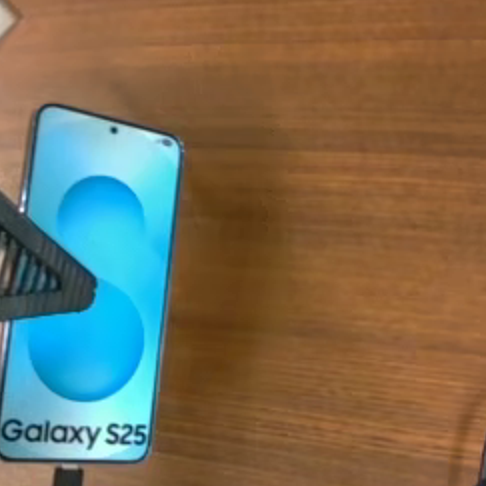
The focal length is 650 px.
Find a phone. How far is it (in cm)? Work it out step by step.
Pixel: (77, 379)
Endpoints: (68, 463), (108, 119)
Size in the image = sqrt((108 - 68)^2 + (463 - 119)^2) = 346 px
Physical size ≈ 14.0 cm
Distance from the camera = focal length * physical size / size in the image = 650 * 14.0 / 346 = 26.3 cm
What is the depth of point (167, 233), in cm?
26.9
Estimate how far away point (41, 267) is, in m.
0.241
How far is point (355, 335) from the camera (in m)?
0.328
